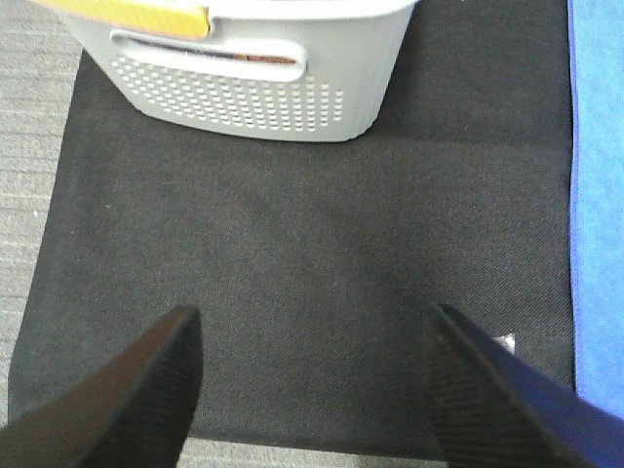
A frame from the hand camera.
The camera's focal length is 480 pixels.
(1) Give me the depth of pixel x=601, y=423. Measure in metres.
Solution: 0.069 m
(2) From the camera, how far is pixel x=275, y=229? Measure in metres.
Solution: 0.405 m
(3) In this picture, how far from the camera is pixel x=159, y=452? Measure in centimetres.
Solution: 9.1 cm
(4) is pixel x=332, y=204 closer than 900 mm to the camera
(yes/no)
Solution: yes
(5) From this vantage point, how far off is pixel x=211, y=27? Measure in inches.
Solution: 10.1 in
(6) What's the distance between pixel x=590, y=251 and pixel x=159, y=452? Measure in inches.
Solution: 15.7 in
